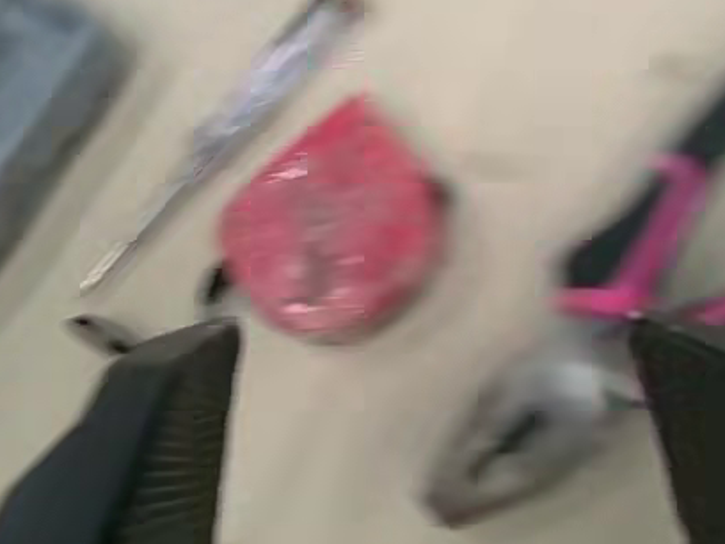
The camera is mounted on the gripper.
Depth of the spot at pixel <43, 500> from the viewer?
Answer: 6.1 centimetres
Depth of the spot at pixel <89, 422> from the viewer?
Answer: 6.8 centimetres
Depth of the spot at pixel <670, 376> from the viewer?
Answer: 9.0 centimetres
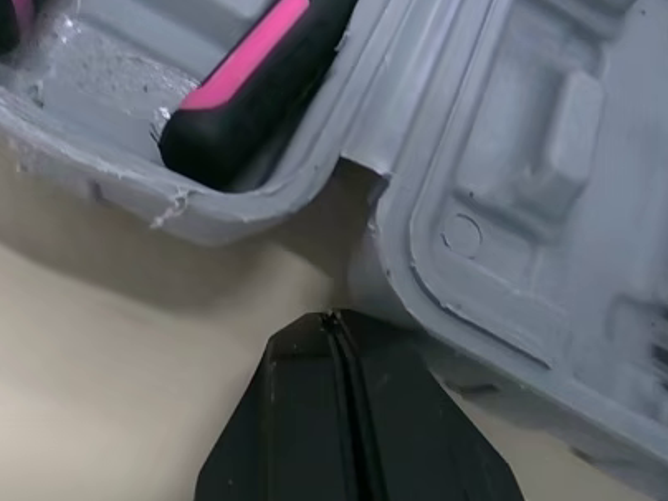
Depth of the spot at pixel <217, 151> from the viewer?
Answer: 9.0 centimetres
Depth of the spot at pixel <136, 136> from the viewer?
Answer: 9.2 centimetres
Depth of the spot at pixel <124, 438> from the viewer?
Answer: 8.4 centimetres
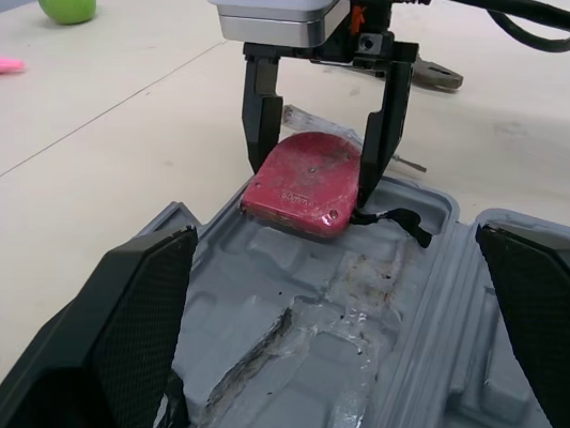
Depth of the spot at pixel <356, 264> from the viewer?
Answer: 20.7 centimetres
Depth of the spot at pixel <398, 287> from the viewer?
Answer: 19.5 centimetres
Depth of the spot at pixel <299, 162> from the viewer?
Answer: 23.4 centimetres
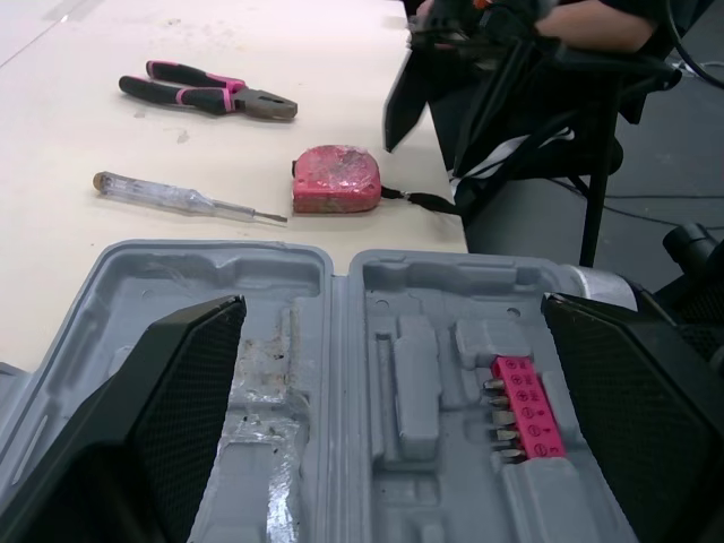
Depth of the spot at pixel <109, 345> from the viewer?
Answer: 19.8 centimetres
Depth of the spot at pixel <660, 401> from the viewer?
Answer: 6.4 centimetres
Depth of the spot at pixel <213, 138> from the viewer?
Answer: 33.5 centimetres
